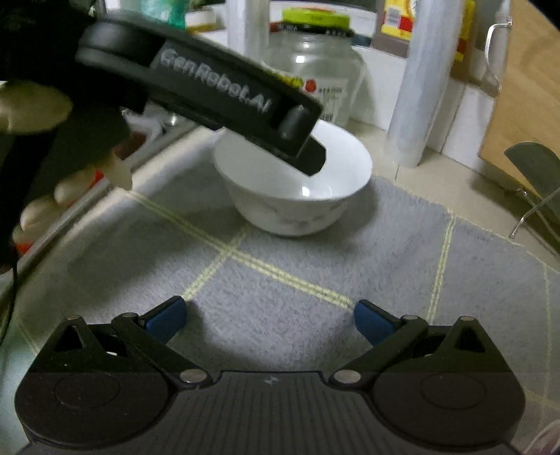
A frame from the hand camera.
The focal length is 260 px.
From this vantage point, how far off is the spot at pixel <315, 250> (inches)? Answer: About 6.9in
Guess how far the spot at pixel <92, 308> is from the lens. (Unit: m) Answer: About 0.140m
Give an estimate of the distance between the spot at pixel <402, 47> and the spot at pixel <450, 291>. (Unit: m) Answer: About 0.283m
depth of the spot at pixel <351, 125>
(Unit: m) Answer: About 0.310m
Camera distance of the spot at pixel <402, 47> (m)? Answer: About 0.225m
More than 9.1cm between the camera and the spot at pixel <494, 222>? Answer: Yes
